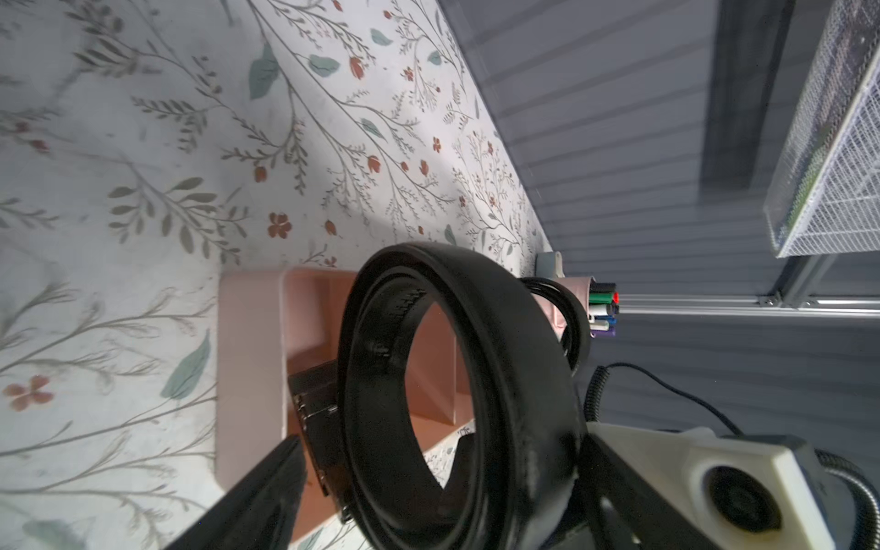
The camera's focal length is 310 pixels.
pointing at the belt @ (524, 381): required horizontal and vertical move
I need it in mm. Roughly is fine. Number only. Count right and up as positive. [+23, +24]
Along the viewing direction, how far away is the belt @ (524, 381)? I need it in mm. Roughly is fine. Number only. 86
